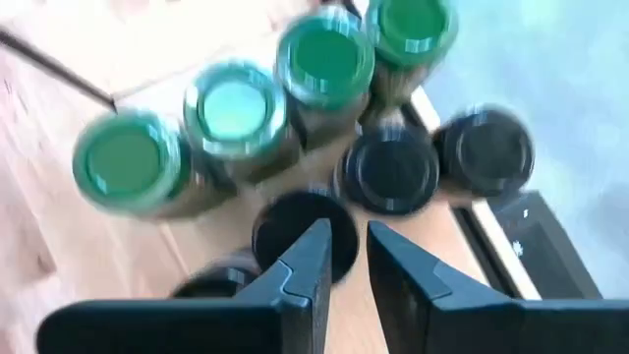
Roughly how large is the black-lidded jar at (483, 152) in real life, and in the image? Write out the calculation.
True size ≈ 4.2 cm
Opposite edges: (476, 107), (491, 196)
Size in the image = √((491 − 476)² + (196 − 107)²) = 90 px
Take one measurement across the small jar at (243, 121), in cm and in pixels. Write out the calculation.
True size ≈ 4.2 cm
Opposite edges: (191, 139), (285, 107)
Size in the image = √((285 − 191)² + (139 − 107)²) = 99 px
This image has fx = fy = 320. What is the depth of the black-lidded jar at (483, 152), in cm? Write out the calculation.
Depth = focal length × true size / size in the image = 320 × 4.2 / 90 = 14.9 cm
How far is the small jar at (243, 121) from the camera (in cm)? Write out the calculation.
Depth = focal length × true size / size in the image = 320 × 4.2 / 99 = 13.6 cm
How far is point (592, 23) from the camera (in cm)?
123.1
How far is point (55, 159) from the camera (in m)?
0.276
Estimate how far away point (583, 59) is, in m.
1.210
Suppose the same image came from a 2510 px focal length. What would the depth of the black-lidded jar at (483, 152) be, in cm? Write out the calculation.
Depth = focal length × true size / size in the image = 2510 × 4.2 / 90 = 117.1 cm
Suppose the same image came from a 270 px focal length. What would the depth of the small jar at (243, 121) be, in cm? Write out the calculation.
Depth = focal length × true size / size in the image = 270 × 4.2 / 99 = 11.5 cm
